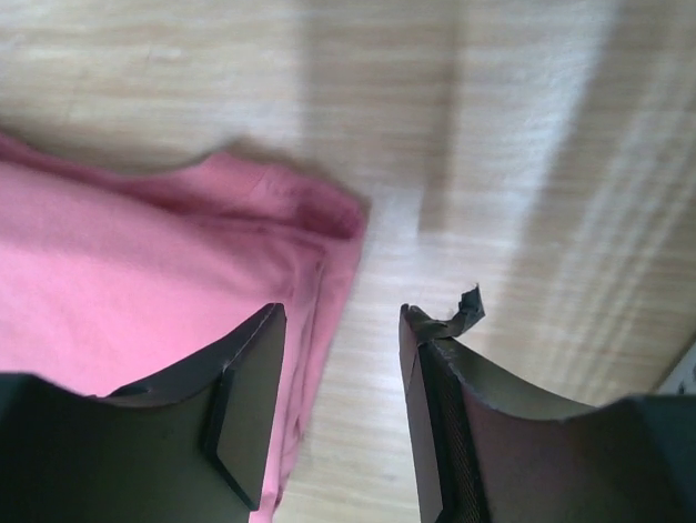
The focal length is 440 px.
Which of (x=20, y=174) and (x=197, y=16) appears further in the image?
(x=20, y=174)

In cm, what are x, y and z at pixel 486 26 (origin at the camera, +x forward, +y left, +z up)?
(12.6, -4.1, 6.9)

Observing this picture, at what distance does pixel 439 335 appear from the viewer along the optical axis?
11.4 centimetres

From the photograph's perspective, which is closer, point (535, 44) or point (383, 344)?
point (535, 44)

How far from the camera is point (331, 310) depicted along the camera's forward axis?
0.191 meters

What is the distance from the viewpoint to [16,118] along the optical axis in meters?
0.177

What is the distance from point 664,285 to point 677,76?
75 mm

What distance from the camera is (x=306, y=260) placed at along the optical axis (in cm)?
16.3

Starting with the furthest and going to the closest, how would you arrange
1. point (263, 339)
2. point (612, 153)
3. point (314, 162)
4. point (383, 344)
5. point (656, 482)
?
point (383, 344), point (314, 162), point (612, 153), point (263, 339), point (656, 482)

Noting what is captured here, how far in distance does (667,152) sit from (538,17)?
59 millimetres

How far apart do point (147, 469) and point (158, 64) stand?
0.143 meters

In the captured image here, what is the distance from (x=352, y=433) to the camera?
0.816ft

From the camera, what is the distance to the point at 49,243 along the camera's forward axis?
0.535 ft

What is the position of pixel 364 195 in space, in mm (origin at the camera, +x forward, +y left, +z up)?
(164, -6, 25)

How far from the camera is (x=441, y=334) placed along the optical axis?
0.115m

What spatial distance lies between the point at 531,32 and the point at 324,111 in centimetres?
6.8

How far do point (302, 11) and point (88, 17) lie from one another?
7.7 cm

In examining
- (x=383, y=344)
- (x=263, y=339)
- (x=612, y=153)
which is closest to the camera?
(x=263, y=339)

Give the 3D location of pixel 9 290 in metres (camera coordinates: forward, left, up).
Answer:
(0.181, 0.142, -0.012)

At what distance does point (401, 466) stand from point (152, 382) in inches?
8.54

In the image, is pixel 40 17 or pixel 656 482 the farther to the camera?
pixel 40 17

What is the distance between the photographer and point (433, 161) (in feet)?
0.497

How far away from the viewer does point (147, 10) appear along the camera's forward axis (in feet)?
0.469
